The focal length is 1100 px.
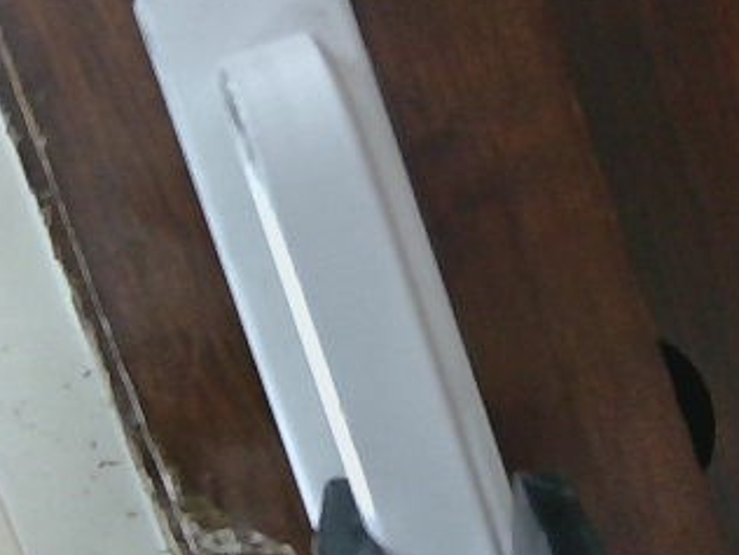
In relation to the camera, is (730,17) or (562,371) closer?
(562,371)

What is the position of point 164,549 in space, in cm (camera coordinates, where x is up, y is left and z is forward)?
(-5.4, 4.1, 22.0)

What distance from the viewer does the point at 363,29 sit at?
0.540 ft

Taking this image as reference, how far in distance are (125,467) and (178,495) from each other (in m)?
0.055

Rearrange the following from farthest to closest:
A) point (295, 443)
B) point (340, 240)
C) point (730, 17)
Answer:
1. point (730, 17)
2. point (295, 443)
3. point (340, 240)

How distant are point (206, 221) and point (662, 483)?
85 millimetres

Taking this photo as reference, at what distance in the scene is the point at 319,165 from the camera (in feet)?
0.435

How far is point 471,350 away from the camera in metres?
0.171

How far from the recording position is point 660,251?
0.223 m

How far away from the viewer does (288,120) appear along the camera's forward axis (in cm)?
13.3

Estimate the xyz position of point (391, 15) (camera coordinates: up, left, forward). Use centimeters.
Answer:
(4.0, -0.3, 16.5)

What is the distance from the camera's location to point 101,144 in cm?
16.1

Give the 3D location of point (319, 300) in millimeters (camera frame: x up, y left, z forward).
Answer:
(-3, 6, 133)

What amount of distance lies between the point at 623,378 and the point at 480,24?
0.060 metres

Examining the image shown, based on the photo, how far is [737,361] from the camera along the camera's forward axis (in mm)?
227

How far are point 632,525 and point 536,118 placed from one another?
6.7 cm

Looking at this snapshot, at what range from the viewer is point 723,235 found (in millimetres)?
225

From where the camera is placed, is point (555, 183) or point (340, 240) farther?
point (555, 183)

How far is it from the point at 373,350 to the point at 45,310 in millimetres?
103

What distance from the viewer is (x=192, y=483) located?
0.550 feet

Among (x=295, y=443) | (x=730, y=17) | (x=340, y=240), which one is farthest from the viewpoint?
(x=730, y=17)

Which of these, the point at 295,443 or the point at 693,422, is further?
the point at 693,422
